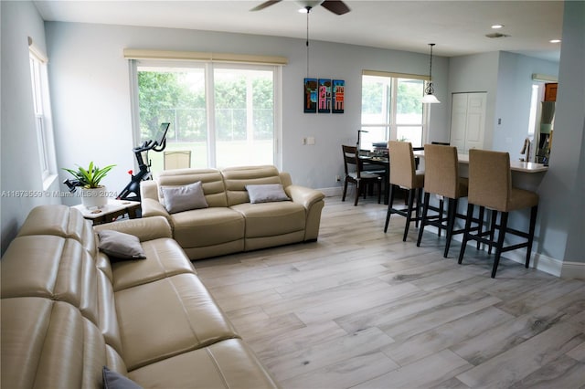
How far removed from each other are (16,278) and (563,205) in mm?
4016

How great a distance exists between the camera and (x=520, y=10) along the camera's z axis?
4.49 m

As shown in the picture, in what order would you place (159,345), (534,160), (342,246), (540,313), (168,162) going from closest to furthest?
(159,345) < (540,313) < (342,246) < (168,162) < (534,160)

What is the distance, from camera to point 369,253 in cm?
416

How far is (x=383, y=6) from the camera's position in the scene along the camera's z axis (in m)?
4.32

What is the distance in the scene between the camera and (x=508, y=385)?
6.96ft

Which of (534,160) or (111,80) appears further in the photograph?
(534,160)

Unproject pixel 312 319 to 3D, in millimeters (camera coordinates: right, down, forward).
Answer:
(140, 888, 2818)

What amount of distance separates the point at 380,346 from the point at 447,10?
3.84 m

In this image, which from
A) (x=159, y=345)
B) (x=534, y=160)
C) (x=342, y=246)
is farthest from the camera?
(x=534, y=160)

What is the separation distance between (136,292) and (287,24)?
413 centimetres

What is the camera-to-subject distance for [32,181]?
3244mm

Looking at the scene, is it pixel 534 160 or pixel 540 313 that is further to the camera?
pixel 534 160

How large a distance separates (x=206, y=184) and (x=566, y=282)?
11.8ft

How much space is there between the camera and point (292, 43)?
6188mm

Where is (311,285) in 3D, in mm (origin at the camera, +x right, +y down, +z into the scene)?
(160, 778, 3385)

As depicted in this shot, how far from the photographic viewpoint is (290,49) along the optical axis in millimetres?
6188

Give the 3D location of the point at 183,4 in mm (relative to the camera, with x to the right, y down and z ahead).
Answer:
(-1164, -2031, 4219)

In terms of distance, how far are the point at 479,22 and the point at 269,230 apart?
3.77m

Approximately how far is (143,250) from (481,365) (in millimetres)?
2323

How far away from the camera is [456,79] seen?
7.93 m

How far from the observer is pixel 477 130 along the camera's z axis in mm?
7691

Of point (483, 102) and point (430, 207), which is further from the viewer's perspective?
point (483, 102)
